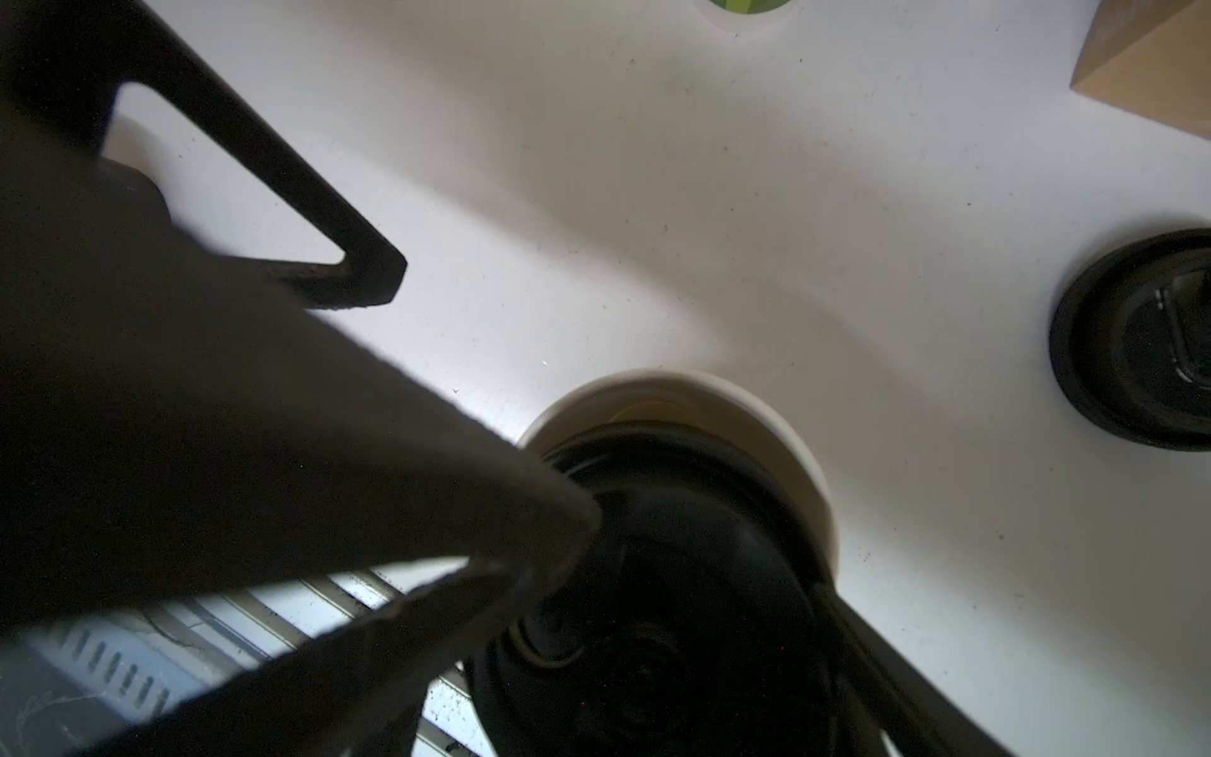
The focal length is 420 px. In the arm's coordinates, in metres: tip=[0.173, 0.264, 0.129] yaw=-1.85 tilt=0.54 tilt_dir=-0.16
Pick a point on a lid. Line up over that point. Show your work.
Lid: pixel (688, 557)
Where the gripper would land: (615, 610)
Gap right in the image ~ 0.016 m
Gap up in the image ~ 0.015 m
Image right, in the arm's axes = (cos(yaw), sin(yaw)) = (cos(-1.85), sin(-1.85)) = (-0.276, -0.961)
Image up, in the arm's axes = (-sin(yaw), cos(yaw)) = (0.961, -0.276)
Move = gap right * image right + gap up * image up = 0.016 * (-0.276, -0.961) + 0.015 * (0.961, -0.276) = (0.010, -0.020) m
New position = tip + move = (0.173, 0.264) + (0.010, -0.020) = (0.183, 0.244) m
Length of the move = sqrt(0.010**2 + (-0.020)**2) = 0.022 m
Lined up before the move (within 0.02 m)? 0.022 >= 0.02, so no
